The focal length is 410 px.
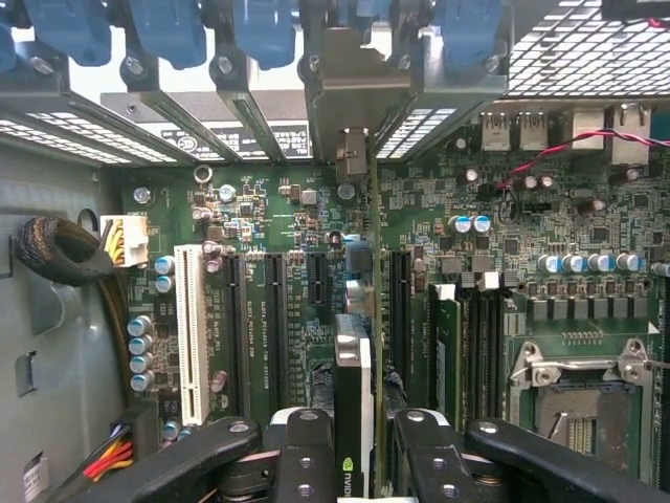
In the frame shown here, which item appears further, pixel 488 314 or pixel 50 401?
pixel 488 314

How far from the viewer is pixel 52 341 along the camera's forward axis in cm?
16.0

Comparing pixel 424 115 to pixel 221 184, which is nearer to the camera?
pixel 424 115

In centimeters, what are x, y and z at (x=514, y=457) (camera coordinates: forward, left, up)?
(8.9, -3.9, -4.4)

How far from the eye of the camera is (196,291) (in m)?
0.195

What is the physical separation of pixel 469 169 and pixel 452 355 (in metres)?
0.088

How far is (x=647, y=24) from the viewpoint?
0.104m

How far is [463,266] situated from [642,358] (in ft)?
0.353

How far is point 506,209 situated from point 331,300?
0.099m

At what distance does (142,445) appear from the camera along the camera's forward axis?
0.189 meters

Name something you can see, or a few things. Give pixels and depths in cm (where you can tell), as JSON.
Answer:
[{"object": "CPU socket", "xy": [571, 389], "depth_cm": 21.1}, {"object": "motherboard", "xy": [263, 232], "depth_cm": 20.4}, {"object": "gpu", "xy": [353, 362]}]

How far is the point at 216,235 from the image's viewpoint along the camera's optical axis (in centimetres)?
20.2

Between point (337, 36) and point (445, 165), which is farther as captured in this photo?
point (445, 165)

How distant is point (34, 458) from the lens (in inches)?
5.86

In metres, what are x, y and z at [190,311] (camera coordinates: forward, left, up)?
(0.194, 0.068, -0.026)

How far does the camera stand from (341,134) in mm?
136

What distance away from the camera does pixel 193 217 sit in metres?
0.192

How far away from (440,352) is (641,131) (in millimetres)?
132
